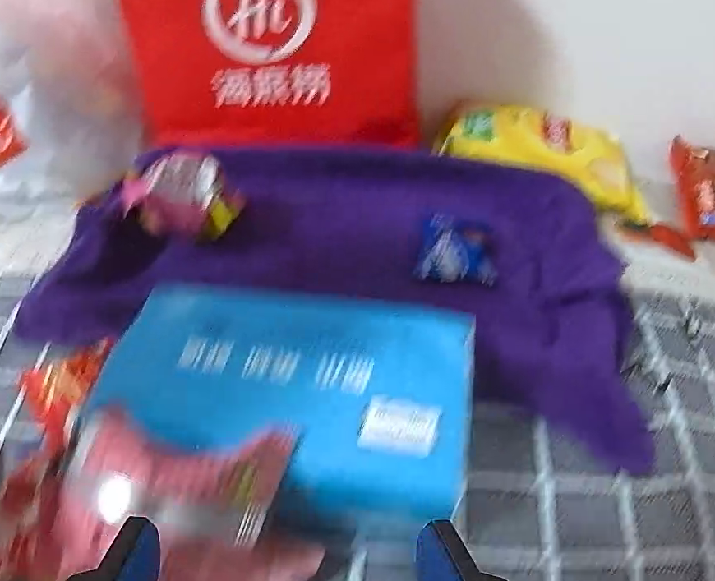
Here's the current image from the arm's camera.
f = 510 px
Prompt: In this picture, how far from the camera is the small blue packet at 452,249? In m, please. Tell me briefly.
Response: Its depth is about 0.323 m.

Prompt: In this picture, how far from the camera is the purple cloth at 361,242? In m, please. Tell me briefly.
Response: Its depth is about 0.351 m.

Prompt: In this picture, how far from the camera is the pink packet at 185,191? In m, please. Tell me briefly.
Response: Its depth is about 0.307 m.

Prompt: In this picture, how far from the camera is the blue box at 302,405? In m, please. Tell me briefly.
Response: Its depth is about 0.180 m.

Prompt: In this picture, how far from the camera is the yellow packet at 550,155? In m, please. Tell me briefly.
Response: Its depth is about 0.399 m.

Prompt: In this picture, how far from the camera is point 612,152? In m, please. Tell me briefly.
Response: Its depth is about 0.418 m.

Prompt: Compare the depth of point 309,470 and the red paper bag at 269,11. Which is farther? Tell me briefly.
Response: Probably the red paper bag at 269,11.

